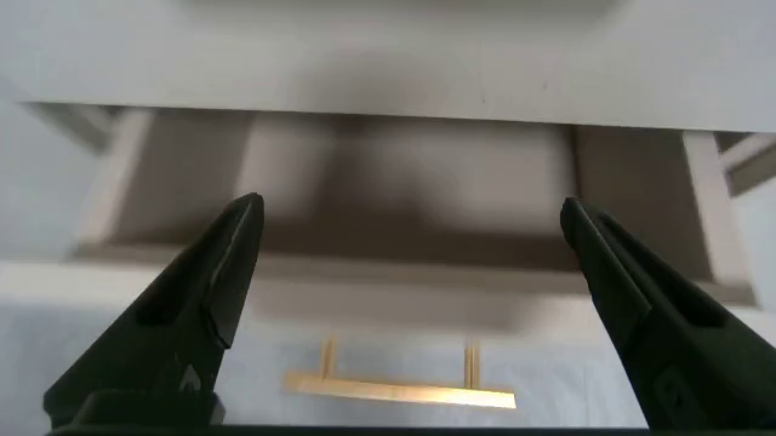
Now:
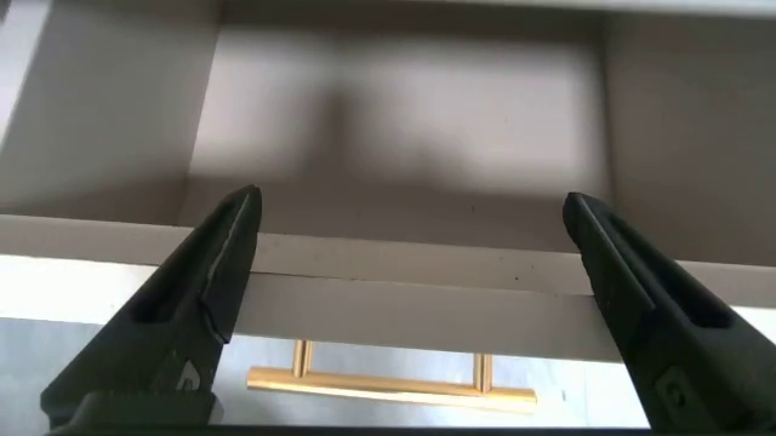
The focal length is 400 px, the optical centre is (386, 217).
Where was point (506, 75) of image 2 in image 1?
[495, 168]
